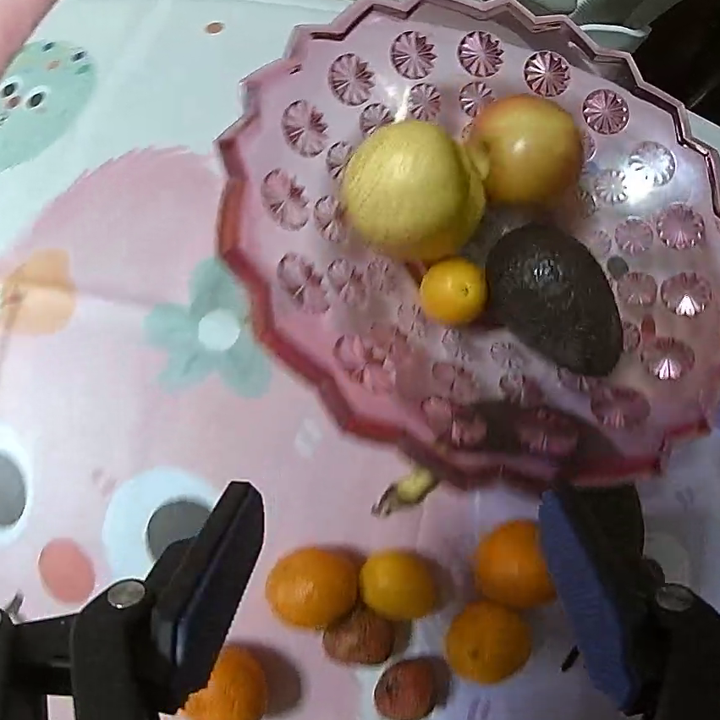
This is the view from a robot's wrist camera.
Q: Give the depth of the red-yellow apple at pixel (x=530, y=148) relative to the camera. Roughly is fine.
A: 23 cm
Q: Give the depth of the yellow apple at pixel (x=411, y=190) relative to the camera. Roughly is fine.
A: 22 cm
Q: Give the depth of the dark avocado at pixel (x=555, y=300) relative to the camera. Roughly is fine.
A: 23 cm
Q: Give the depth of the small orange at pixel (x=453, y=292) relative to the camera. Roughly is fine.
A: 24 cm
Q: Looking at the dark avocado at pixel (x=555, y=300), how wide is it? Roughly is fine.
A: 8 cm
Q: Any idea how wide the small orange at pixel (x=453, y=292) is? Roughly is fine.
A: 3 cm
